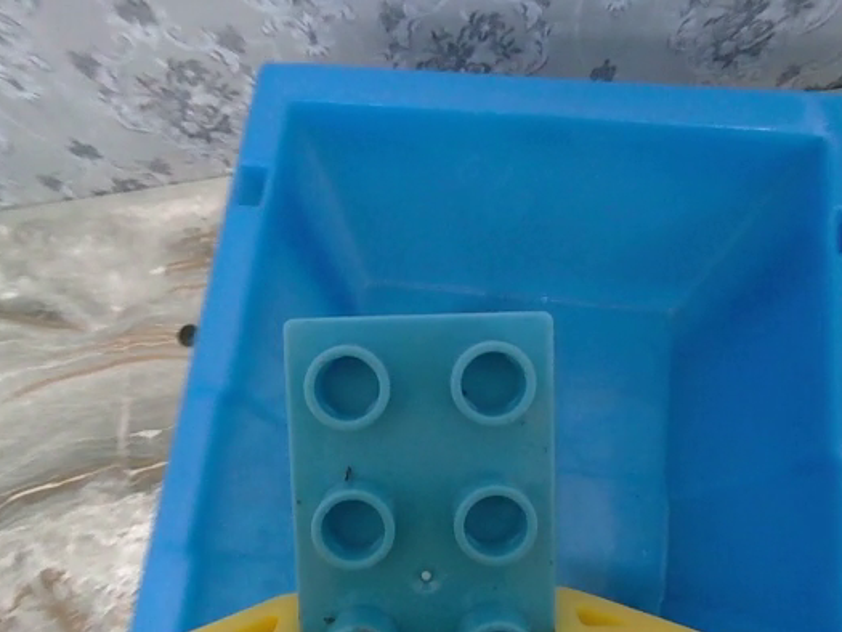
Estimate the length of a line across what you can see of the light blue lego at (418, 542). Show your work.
True span: about 3.0 cm
Endpoints: (296, 544), (553, 540)
Span in the image = sqrt((553 - 296)^2 + (544 - 540)^2) = 257 px
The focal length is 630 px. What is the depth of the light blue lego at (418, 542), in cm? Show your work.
Depth = focal length * true span / span in the image = 630 * 3.0 / 257 = 7.4 cm
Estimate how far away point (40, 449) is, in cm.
25.9
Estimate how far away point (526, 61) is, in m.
0.26
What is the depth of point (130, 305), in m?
0.27
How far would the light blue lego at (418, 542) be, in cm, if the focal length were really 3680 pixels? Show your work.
Depth = focal length * true span / span in the image = 3680 * 3.0 / 257 = 43.0 cm
